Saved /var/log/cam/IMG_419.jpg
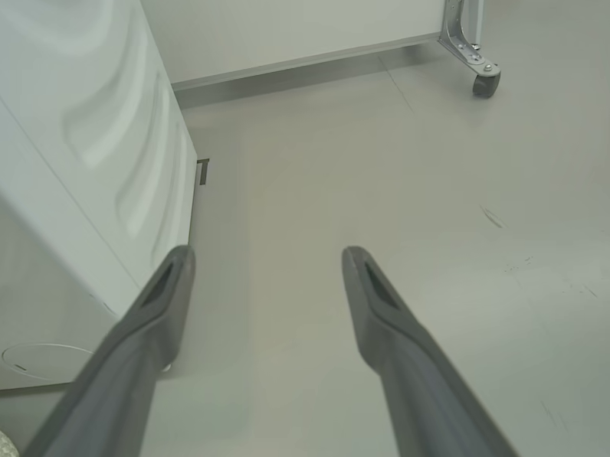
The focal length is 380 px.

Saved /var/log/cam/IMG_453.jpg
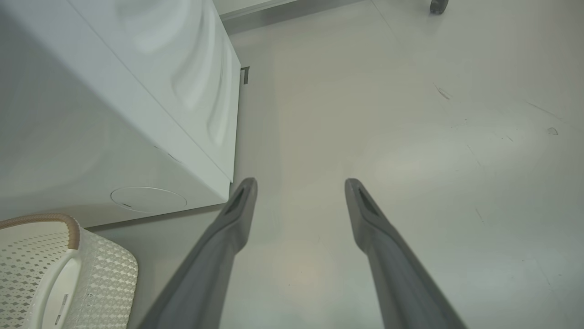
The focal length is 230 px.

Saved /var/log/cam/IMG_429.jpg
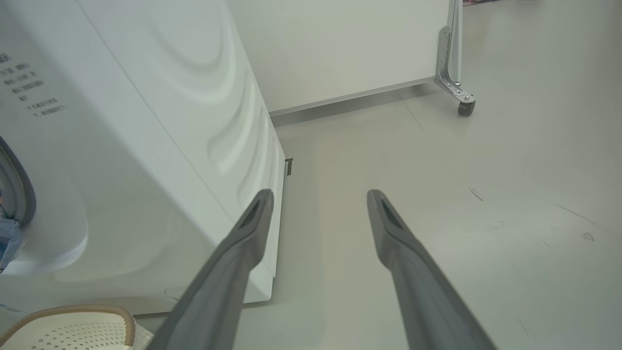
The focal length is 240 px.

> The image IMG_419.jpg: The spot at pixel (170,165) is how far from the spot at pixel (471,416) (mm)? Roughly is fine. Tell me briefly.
They're about 612 mm apart.
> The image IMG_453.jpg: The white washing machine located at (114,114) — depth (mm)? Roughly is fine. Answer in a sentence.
The white washing machine located at (114,114) sits about 228 mm away.
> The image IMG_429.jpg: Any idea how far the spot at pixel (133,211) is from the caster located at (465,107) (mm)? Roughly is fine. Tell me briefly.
Roughly 967 mm in a straight line.
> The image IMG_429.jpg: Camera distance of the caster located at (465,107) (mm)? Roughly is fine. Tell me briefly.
I'd say 811 mm.
